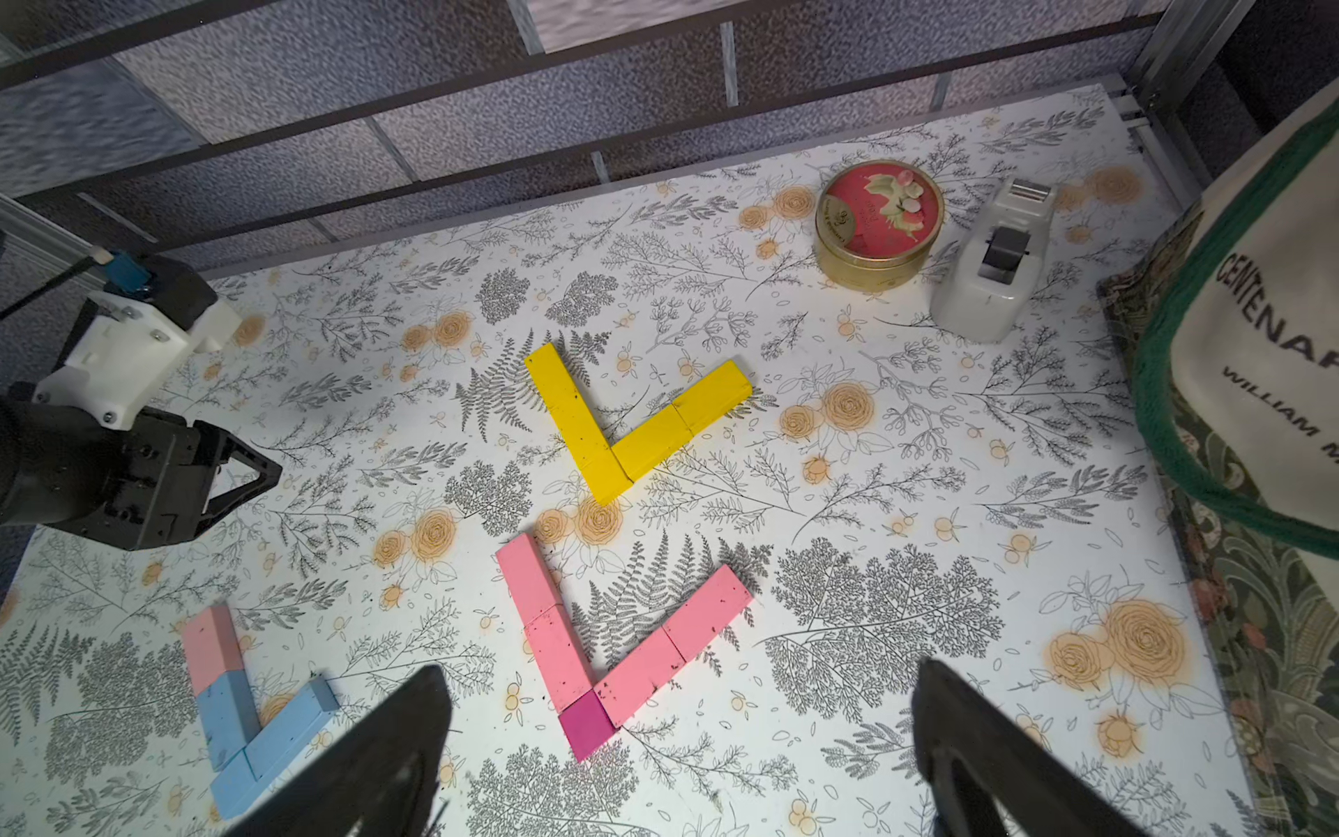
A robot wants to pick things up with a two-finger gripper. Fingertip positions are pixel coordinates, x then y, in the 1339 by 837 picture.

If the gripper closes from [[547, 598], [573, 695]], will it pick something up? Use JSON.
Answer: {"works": false, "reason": "too_narrow"}

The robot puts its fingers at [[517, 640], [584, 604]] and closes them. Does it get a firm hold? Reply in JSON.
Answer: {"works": true}

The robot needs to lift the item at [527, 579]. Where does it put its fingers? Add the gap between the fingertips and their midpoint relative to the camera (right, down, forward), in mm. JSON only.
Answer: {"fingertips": [[565, 771], [602, 641]], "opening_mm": 78, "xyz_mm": [-65, 186, 332]}

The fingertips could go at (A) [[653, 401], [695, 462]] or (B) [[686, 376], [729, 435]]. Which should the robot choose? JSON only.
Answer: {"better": "A", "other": "off_balance"}

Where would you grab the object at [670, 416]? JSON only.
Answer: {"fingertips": [[550, 434], [601, 402]]}

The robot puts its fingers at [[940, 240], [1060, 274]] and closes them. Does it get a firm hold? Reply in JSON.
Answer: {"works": true}

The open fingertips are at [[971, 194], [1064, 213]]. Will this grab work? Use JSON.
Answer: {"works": false, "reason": "off_balance"}

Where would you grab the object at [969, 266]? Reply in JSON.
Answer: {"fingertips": [[947, 245], [1051, 271]]}

